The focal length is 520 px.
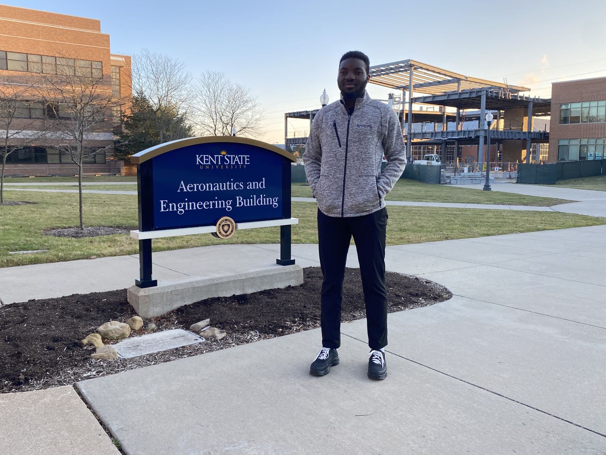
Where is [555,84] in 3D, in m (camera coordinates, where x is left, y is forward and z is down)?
(-25.41, 52.95, -14.40)

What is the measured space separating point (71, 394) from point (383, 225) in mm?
2094

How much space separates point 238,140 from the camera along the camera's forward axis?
4.84 m

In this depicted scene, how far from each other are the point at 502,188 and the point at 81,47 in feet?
117

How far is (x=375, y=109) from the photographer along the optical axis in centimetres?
326

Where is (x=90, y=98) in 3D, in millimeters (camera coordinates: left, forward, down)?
(4026, 9829, -2446)

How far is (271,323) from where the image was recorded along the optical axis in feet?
14.0

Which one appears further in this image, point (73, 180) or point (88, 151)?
point (73, 180)

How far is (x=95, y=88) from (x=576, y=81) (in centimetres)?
5259

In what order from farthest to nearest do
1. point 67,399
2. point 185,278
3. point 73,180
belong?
1. point 73,180
2. point 185,278
3. point 67,399

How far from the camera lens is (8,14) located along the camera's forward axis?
41.0 meters

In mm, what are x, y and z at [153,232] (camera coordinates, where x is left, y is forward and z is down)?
(1250, 4366, 38)

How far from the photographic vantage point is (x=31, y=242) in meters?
8.13

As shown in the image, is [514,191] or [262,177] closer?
[262,177]

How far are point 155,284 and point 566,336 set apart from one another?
3332 millimetres

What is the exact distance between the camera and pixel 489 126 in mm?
36377

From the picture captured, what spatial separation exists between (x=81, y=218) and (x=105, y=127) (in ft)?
121

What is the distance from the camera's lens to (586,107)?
51.0 metres

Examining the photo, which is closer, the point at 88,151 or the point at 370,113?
the point at 370,113

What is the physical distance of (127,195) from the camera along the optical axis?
19463mm

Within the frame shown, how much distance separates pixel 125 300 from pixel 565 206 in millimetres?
16742

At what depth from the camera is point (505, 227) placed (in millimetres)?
11197

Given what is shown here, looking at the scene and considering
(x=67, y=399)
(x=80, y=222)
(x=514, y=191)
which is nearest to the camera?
(x=67, y=399)
